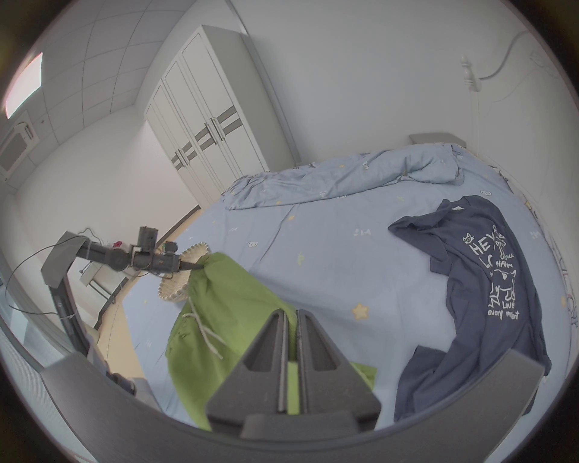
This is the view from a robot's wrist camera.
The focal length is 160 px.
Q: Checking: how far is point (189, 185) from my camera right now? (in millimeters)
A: 1958 mm, roughly.
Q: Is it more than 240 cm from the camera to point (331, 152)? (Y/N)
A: N.
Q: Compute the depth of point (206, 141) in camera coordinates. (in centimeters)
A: 133.3 cm from the camera.
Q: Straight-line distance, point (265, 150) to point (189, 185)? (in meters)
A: I get 1.404 m.
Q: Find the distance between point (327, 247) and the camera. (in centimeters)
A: Roughly 44.9 cm.
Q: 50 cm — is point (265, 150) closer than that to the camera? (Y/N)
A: N.
